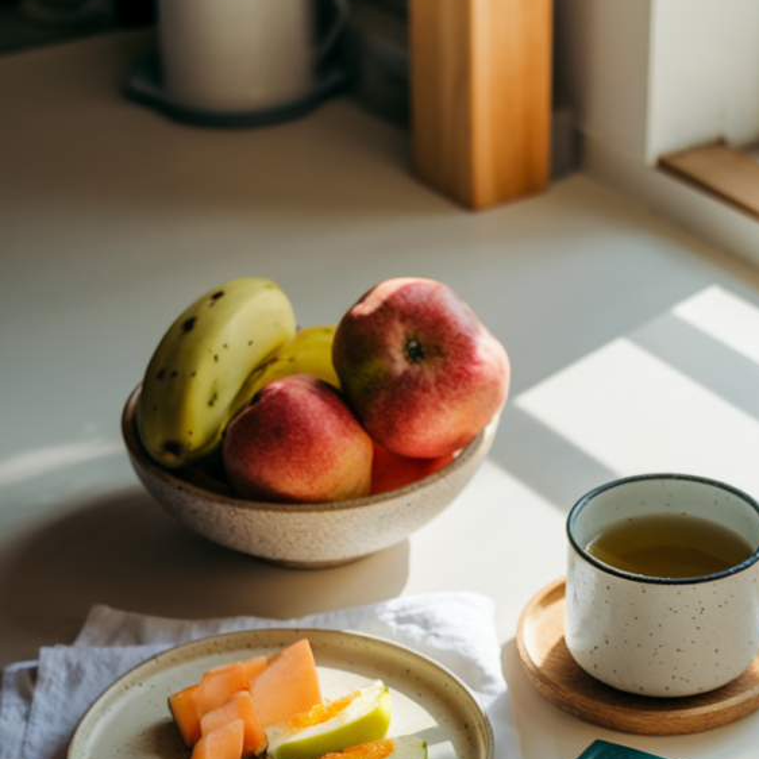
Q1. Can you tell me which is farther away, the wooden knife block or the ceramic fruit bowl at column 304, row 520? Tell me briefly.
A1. The more distant is the wooden knife block.

